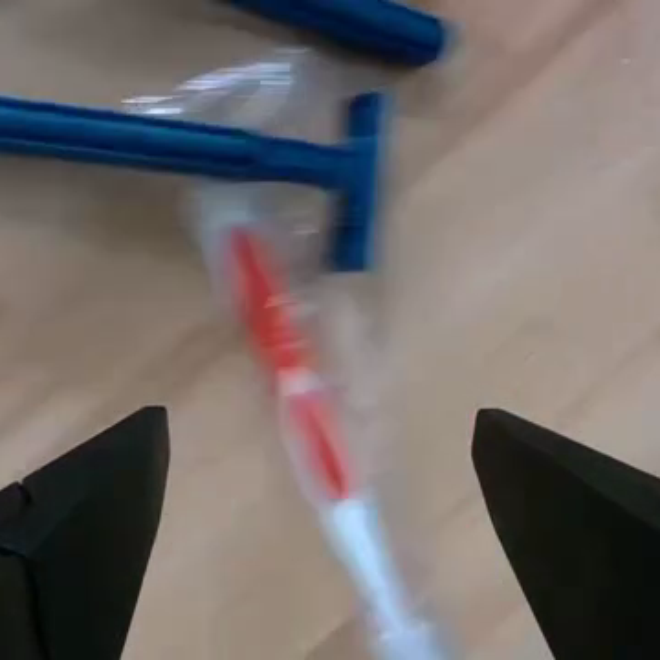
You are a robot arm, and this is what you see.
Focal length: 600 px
distance from fingertips to the red-and-white handle at column 297, row 396? Use cm. Digits only.

4.1

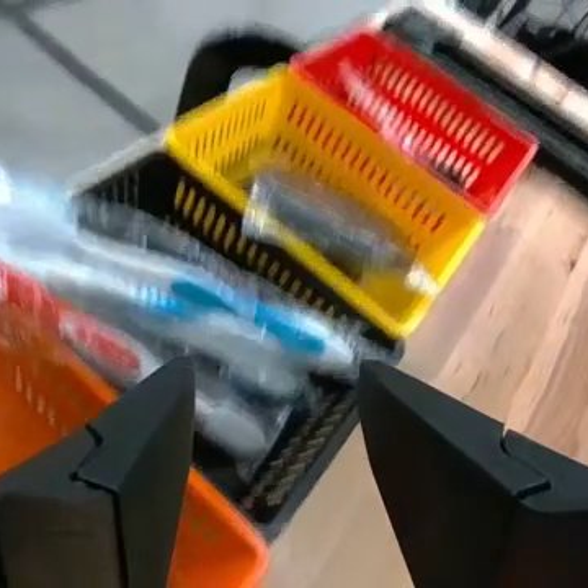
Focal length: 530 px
distance from fingertips to the black bin at column 320, row 441? Use cm. Digits only.

11.0

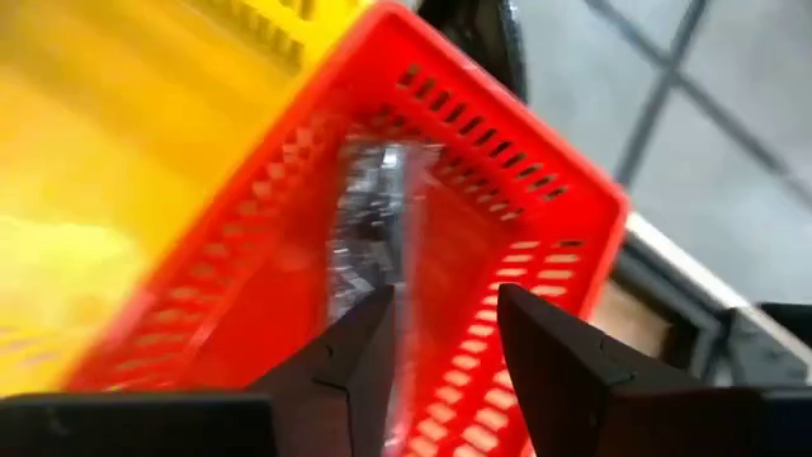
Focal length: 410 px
distance from fingertips to the red bin at column 533, row 191? Use cm. Digits only.

7.2

